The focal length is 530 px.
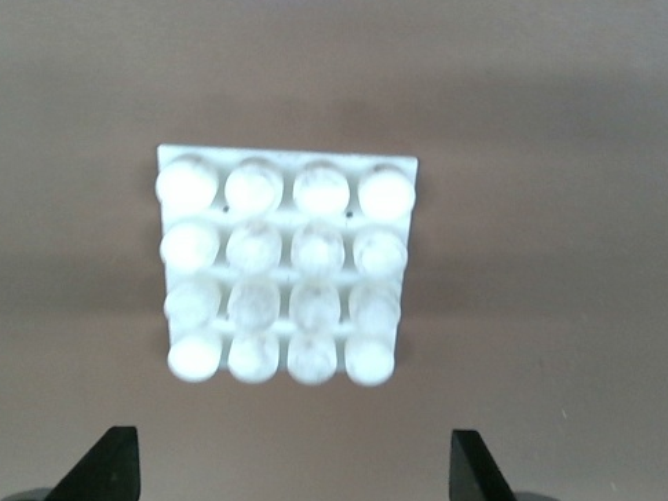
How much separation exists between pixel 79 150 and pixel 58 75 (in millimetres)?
36

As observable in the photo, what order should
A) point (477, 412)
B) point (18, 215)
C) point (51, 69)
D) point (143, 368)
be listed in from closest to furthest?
point (51, 69) → point (18, 215) → point (143, 368) → point (477, 412)

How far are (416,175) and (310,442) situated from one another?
0.590ft

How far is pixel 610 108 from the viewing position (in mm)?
264

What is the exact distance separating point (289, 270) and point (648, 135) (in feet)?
0.65

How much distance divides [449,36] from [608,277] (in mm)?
162

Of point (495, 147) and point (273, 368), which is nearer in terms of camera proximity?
point (495, 147)

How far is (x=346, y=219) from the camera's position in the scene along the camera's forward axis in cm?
27.9

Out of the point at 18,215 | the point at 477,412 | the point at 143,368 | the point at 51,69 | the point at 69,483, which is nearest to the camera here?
the point at 69,483

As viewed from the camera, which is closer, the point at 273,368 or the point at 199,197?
the point at 199,197

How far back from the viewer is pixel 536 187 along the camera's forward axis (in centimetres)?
27.8

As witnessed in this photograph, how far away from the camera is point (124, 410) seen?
31.8 centimetres

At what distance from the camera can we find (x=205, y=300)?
0.28 metres

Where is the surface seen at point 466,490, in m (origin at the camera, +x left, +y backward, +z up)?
(-0.032, -0.129, -0.058)

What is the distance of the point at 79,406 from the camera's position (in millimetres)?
315

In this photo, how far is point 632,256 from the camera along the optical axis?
296 millimetres

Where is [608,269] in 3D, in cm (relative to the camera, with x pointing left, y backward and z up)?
(-15.4, -29.8, -1.0)

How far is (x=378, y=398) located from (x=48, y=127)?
0.763 ft

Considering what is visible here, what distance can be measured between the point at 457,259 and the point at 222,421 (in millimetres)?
172

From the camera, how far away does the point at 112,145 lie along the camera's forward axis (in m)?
0.26

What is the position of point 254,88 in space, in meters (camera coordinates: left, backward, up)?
(0.038, -0.252, 0.077)

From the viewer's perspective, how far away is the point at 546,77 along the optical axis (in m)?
0.26

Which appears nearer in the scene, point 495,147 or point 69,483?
point 69,483
